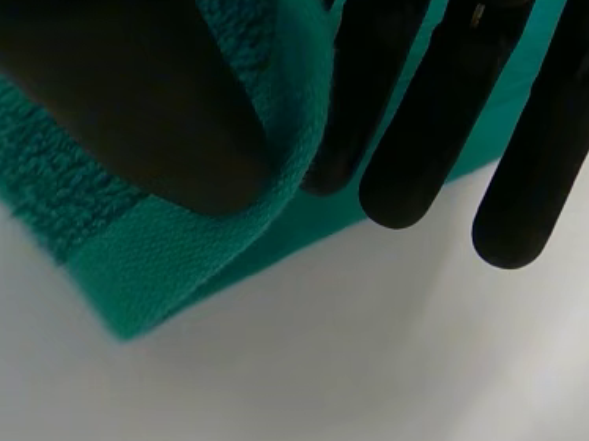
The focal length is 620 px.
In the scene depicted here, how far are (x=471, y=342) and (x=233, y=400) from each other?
74 mm

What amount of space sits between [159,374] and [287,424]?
0.037m

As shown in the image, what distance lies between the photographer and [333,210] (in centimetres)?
18.4

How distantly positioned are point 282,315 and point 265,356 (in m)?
0.012

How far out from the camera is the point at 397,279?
0.186m

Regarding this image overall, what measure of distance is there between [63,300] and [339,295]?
0.248 feet

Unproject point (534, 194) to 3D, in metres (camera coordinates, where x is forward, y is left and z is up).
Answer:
(0.130, -0.051, 0.005)

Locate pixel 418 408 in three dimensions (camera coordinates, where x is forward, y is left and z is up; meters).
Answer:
(0.178, -0.036, -0.055)

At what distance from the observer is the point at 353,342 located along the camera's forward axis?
17.8 cm

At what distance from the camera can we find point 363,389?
6.90 inches

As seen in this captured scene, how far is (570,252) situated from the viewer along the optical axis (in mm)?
207

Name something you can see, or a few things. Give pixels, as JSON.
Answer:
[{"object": "towel", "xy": [156, 268]}]

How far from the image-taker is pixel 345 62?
0.142 metres

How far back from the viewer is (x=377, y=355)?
0.586 ft

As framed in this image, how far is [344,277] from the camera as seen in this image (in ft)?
0.597
